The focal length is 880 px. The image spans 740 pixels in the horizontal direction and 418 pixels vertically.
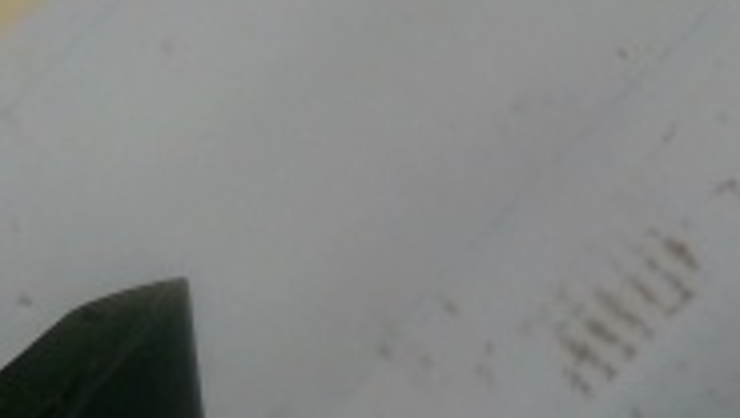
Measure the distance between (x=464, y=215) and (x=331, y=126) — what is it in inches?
2.59

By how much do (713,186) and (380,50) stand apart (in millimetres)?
147

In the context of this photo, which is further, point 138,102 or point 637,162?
point 138,102

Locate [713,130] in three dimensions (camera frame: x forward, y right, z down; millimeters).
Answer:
(341, 138, -32)

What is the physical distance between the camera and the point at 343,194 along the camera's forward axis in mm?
360

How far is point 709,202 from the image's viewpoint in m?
0.34

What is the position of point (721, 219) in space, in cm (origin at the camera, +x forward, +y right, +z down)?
(33.6, 14.0, 0.4)

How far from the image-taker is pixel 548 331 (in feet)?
1.12

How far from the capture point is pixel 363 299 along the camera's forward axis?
0.35m

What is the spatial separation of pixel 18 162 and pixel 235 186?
9.3 centimetres

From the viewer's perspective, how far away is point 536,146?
0.35 metres

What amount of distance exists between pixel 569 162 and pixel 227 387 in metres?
0.17

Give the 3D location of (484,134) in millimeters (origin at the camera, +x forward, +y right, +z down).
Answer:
(355, 47, -30)

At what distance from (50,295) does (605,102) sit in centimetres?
24.0

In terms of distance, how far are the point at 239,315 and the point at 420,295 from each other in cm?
7.4

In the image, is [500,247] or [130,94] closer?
[500,247]

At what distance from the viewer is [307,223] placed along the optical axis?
0.36 metres

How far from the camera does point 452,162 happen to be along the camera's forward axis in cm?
35.5

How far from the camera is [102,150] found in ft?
1.24

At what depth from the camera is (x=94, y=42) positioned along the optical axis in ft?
1.27
